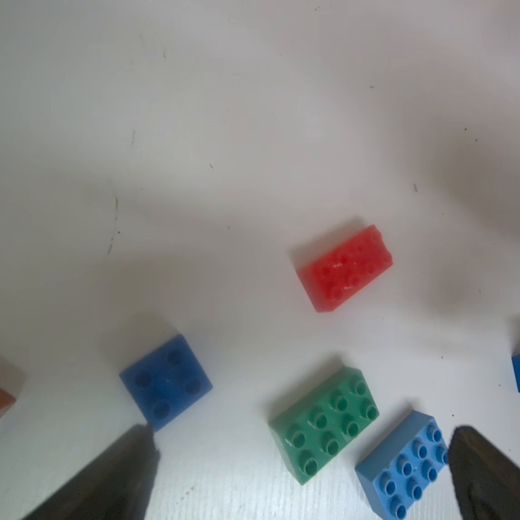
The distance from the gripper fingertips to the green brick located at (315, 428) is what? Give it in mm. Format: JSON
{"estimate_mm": 87}
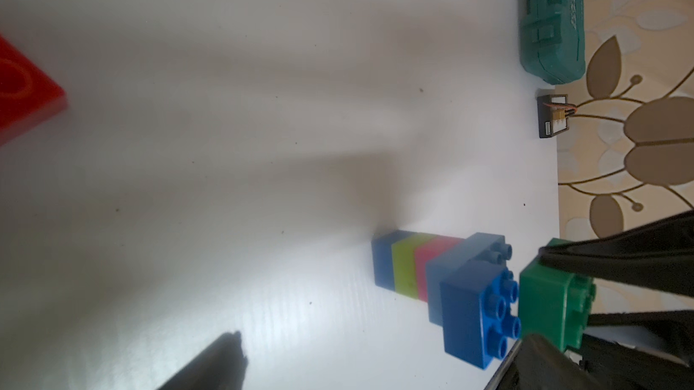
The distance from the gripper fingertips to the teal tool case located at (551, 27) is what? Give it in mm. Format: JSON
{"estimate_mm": 449}
